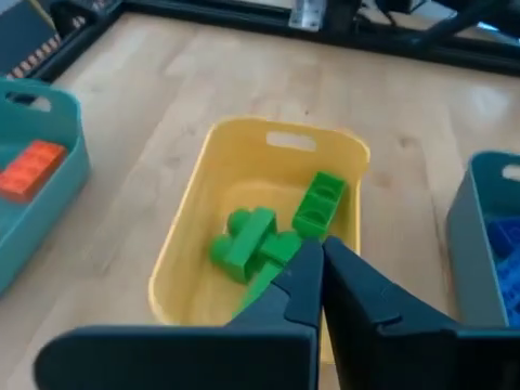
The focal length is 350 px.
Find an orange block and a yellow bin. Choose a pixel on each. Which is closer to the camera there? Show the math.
Orange block: at (17, 183), depth ~ 31.4 cm
Yellow bin: at (263, 156), depth ~ 34.9 cm
Compare the depths: 31.4 < 34.9
Answer: orange block
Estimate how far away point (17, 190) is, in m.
0.313
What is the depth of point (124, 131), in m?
0.410
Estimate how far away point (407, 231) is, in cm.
35.8
